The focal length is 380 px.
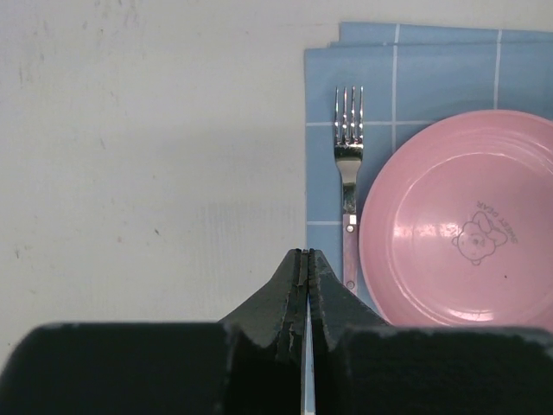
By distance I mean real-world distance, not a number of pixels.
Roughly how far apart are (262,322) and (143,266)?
0.285 m

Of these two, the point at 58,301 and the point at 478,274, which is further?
the point at 58,301

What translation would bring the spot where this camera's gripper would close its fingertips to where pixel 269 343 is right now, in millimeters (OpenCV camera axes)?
(-20, 6, -106)

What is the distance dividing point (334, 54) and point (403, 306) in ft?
0.706

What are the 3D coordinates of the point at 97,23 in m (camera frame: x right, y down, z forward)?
(-0.157, -0.162, 0.343)

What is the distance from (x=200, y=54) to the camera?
330 millimetres

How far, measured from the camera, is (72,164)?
34.8 centimetres

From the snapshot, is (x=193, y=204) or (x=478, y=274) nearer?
(x=478, y=274)

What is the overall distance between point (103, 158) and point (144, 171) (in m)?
0.040

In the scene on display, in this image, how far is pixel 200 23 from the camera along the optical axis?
329 mm

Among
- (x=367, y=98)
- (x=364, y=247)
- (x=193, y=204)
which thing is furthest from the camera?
(x=193, y=204)

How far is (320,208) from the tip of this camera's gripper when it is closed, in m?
0.167

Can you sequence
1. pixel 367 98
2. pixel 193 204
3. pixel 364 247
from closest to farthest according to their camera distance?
1. pixel 364 247
2. pixel 367 98
3. pixel 193 204

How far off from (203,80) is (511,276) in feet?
1.000

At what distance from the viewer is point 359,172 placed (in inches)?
12.14

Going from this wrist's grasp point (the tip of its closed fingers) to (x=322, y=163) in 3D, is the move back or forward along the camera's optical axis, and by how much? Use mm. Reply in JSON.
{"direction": "forward", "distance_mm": 165}

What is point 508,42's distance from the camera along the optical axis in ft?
0.936

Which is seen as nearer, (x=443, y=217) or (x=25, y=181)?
(x=443, y=217)

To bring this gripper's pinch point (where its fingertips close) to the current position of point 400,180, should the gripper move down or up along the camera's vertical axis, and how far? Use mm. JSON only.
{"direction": "up", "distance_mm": 32}

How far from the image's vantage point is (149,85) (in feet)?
1.104

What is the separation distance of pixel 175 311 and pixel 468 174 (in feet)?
0.889

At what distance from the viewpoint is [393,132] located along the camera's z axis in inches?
11.95

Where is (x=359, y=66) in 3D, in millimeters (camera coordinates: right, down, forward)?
(72, -121, 307)

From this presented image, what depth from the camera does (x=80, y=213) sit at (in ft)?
1.141

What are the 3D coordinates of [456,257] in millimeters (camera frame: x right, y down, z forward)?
(147, 39, 289)

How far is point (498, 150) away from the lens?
0.919 ft

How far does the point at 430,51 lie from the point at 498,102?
71mm
